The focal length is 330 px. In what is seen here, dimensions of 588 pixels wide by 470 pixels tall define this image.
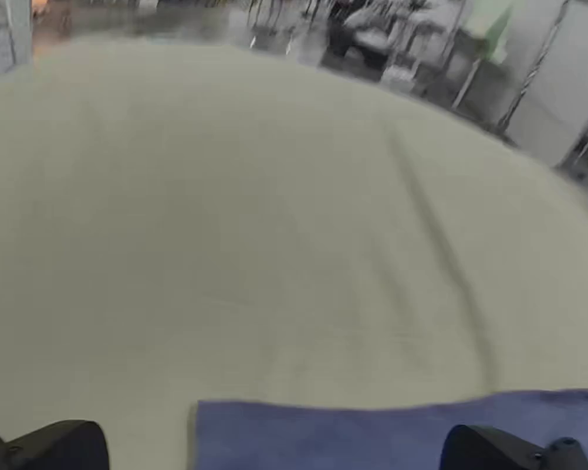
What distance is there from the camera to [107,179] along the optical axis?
0.232 meters

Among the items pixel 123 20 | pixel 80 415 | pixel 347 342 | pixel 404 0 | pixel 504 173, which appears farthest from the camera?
pixel 404 0

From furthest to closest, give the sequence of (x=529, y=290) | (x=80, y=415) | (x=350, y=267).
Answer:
(x=529, y=290) → (x=350, y=267) → (x=80, y=415)

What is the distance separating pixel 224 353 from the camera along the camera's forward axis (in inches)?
6.33

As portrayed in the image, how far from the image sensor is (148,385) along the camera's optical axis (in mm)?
137

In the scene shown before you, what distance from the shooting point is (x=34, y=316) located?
0.460 ft

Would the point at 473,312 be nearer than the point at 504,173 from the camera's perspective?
Yes

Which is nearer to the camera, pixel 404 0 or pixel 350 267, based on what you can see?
pixel 350 267

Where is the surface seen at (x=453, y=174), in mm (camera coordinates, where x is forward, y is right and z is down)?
(423, 219, -86)

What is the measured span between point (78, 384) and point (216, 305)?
0.283 ft

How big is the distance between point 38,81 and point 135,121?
0.698 feet

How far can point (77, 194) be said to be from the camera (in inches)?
8.38

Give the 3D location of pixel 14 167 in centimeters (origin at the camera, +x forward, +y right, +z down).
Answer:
(21.5, -23.5, -6.5)

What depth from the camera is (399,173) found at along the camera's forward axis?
36.7cm

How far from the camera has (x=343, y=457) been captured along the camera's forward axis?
0.134 meters

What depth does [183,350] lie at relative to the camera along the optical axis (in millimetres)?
155

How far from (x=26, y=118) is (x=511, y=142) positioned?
3.580 meters

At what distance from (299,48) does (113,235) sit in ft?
9.786

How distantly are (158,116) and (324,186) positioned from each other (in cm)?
18.8

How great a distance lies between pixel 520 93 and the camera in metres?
2.785

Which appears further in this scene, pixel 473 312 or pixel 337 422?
pixel 473 312

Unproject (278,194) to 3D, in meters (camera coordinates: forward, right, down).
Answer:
(0.272, -0.013, -0.033)

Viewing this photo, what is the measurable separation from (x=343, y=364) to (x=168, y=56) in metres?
0.527
